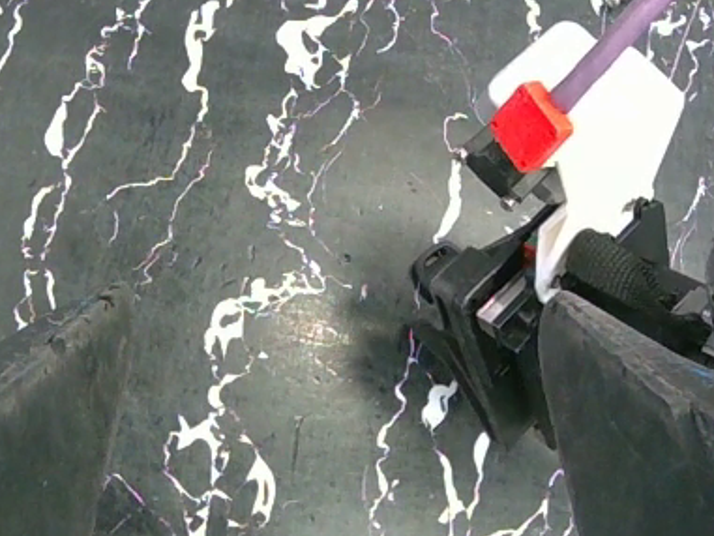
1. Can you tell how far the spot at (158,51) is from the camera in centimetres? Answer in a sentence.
In camera coordinates, the spot at (158,51) has a depth of 40.5 centimeters.
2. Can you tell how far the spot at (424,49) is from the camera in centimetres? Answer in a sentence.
In camera coordinates, the spot at (424,49) has a depth of 42.6 centimeters.
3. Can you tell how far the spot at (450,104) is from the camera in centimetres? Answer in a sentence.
In camera coordinates, the spot at (450,104) has a depth of 42.2 centimeters.
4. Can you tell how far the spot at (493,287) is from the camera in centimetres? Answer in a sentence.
In camera coordinates, the spot at (493,287) has a depth of 27.1 centimeters.
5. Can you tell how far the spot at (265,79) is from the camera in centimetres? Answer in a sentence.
In camera coordinates, the spot at (265,79) has a depth of 41.0 centimeters.
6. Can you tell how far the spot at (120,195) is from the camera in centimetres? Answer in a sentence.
In camera coordinates, the spot at (120,195) has a depth of 38.8 centimeters.
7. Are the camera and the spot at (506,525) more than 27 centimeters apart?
yes
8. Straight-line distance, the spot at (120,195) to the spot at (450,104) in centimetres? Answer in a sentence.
The segment joining the spot at (120,195) and the spot at (450,104) has a length of 17.4 centimeters.
